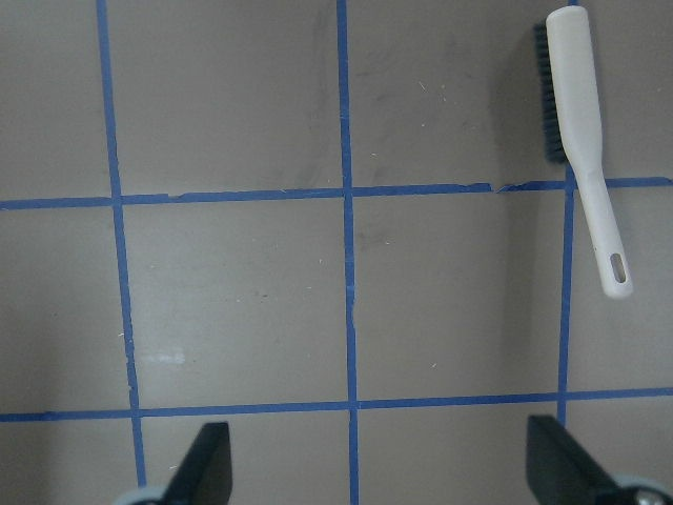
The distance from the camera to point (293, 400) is 55.3 centimetres.
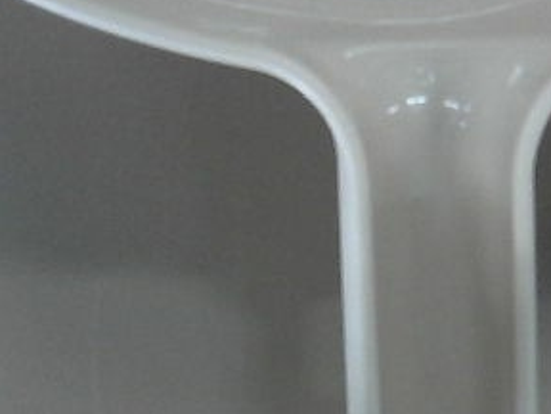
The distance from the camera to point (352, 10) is 18.8 centimetres.
